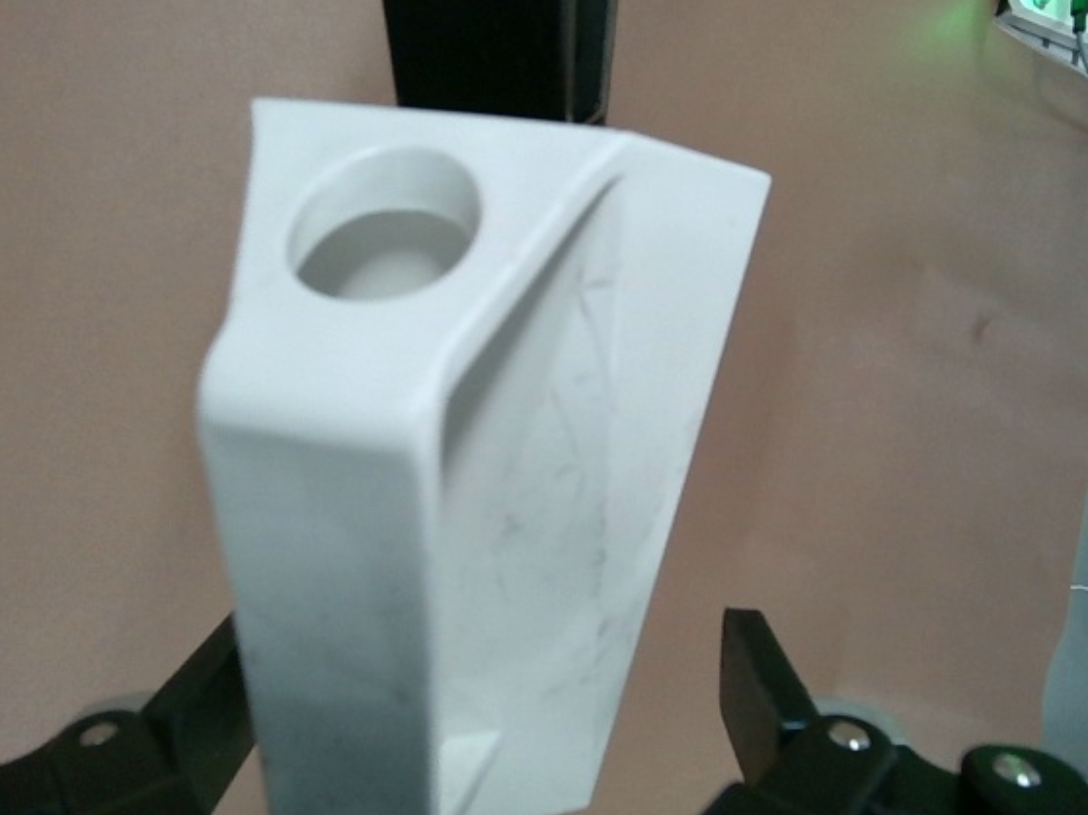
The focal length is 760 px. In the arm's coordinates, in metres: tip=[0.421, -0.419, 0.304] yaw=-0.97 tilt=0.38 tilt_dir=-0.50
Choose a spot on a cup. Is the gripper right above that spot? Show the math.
Cup: at (484, 439)
Going straight down, the gripper lands at: (498, 654)
Gap right in the image ≈ -0.022 m
Gap up in the image ≈ 0.047 m
Image right, in the arm's axes = (cos(yaw), sin(yaw)) = (cos(-0.97), sin(-0.97)) = (0.565, -0.825)
Image up, in the arm's axes = (-sin(yaw), cos(yaw)) = (0.825, 0.565)
Move = gap right × image right + gap up × image up = -0.022 × (0.565, -0.825) + 0.047 × (0.825, 0.565) = (0.026, 0.045) m
Target = tip + move = (0.421, -0.419) + (0.026, 0.045) = (0.447, -0.374) m
Length of the move = √(0.026² + 0.045²) = 0.052 m
Lined up (within 0.02 m)? 0.052 ≥ 0.02, so no
